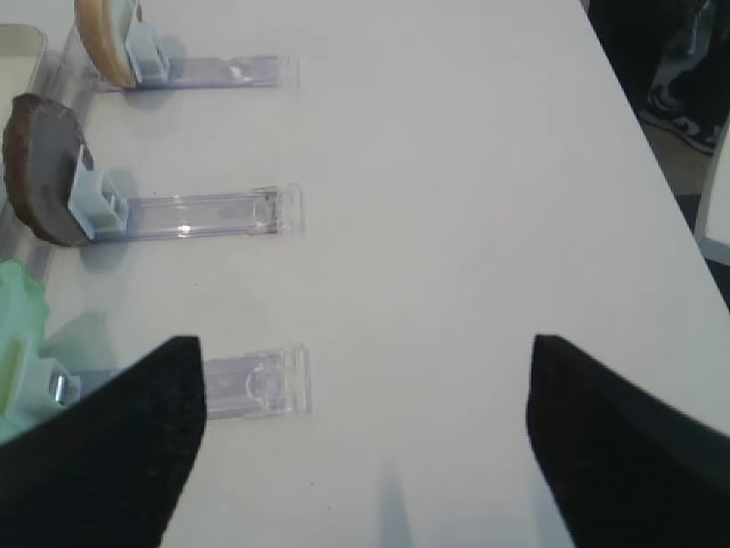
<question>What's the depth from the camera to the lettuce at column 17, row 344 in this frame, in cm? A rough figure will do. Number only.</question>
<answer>28</answer>
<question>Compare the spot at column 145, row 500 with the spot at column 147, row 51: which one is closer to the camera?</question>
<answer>spot at column 145, row 500</answer>
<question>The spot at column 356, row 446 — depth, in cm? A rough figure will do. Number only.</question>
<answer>31</answer>
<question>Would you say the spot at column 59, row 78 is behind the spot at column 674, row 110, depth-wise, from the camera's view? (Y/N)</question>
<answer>N</answer>
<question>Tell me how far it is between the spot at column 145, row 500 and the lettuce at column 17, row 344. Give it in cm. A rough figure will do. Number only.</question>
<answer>24</answer>
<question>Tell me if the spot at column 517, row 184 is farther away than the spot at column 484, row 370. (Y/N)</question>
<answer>Y</answer>
